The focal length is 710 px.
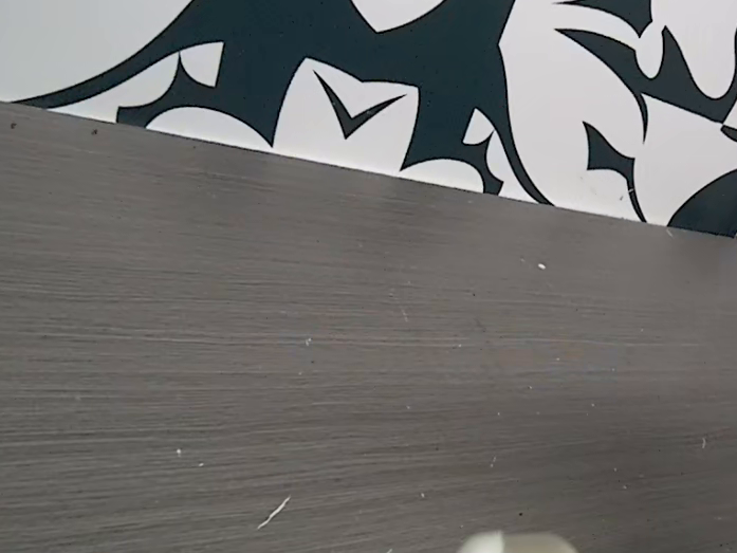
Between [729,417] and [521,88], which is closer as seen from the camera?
[729,417]

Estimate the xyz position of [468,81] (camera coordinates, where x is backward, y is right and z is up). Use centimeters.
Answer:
(-68.2, 10.3, 17.5)

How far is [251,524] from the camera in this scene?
0.37m

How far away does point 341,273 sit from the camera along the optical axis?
546 mm

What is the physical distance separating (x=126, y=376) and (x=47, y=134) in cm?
21.8

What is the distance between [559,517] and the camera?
42.8 centimetres

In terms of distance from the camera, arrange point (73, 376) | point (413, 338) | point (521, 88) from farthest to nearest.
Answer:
1. point (521, 88)
2. point (413, 338)
3. point (73, 376)

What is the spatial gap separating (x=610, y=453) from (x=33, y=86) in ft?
1.63

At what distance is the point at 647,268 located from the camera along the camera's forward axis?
722 mm

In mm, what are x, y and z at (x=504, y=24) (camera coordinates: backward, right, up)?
(-657, 133, 220)

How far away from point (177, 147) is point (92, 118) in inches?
2.28

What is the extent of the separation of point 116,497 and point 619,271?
0.51m

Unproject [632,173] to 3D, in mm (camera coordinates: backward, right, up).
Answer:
(-803, 320, 116)

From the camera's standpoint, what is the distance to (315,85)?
0.65 meters

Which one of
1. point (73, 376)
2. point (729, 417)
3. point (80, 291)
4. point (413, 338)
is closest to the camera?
point (73, 376)

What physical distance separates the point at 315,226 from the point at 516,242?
0.20 metres

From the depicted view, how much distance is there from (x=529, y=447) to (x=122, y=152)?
35.6 centimetres

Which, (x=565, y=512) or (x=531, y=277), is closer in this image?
(x=565, y=512)

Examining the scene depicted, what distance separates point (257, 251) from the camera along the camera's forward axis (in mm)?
536

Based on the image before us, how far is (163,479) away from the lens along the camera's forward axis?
38.0 cm

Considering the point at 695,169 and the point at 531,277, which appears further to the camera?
the point at 695,169

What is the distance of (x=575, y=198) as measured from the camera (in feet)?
2.63

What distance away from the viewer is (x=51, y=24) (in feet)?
1.91
